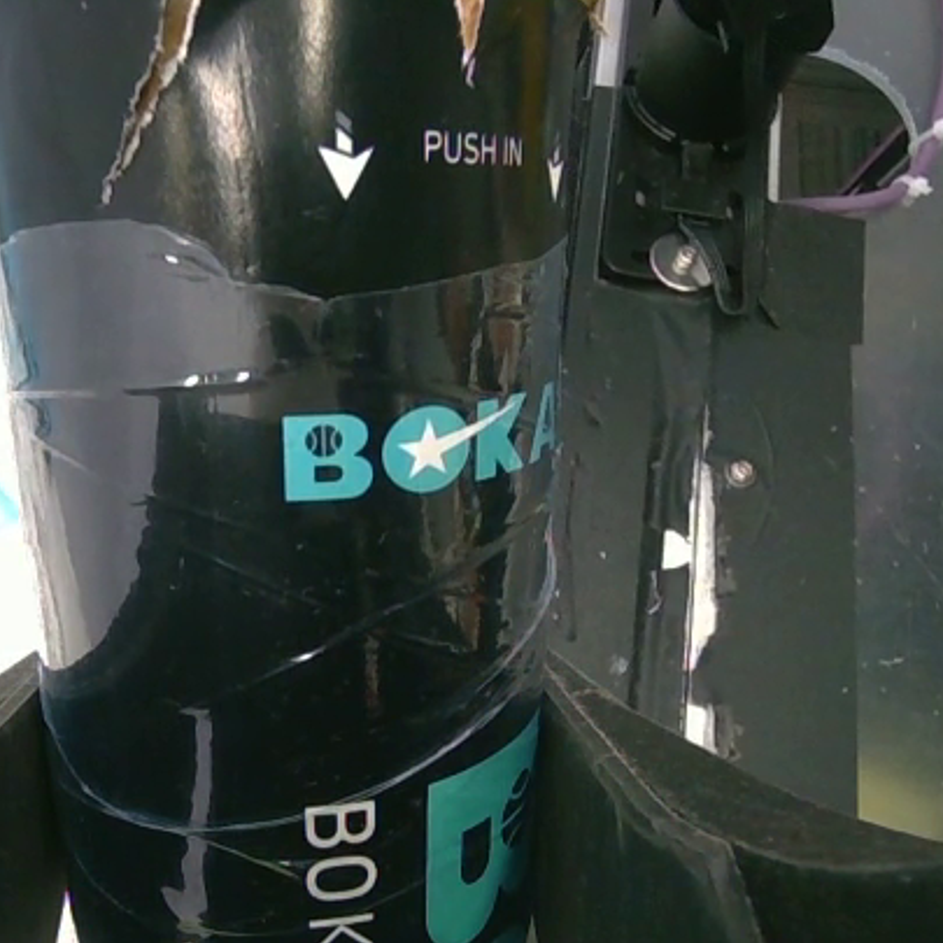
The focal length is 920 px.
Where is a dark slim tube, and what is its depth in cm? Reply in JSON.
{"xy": [285, 348], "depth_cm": 7.8}
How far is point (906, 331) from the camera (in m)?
0.388
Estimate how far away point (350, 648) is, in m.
0.087
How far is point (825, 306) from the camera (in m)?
0.391
